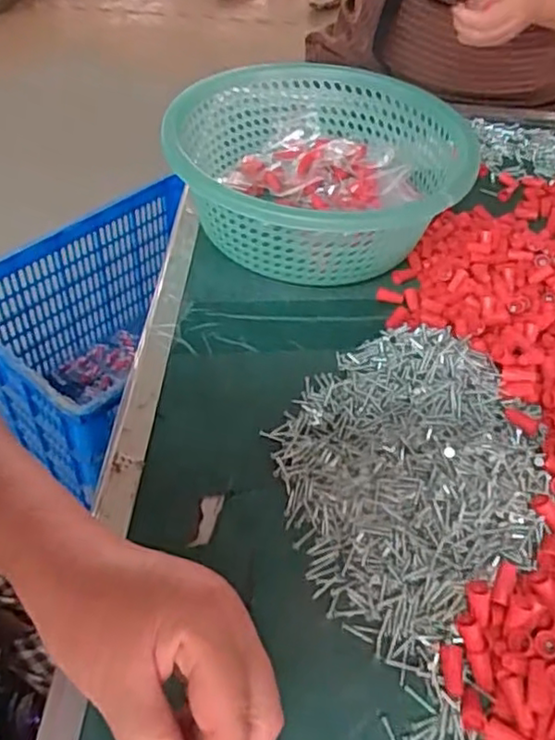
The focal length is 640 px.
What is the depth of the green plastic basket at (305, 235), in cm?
60.3
